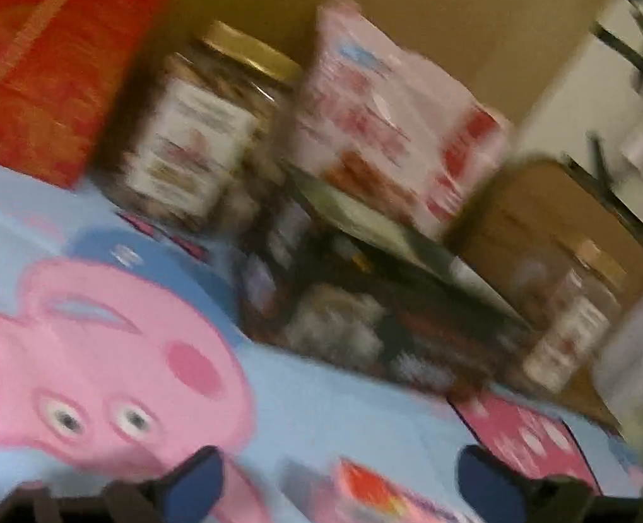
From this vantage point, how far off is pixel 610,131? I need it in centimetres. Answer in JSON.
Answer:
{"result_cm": 50.4}
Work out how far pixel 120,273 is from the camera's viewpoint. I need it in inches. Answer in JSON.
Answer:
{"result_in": 10.0}
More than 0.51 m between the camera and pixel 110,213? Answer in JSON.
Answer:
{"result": false}
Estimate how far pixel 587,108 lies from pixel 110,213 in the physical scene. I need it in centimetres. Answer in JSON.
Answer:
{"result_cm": 52.2}
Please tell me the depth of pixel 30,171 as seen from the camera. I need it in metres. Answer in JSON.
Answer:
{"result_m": 0.294}
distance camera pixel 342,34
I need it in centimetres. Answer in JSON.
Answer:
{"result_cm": 38.4}
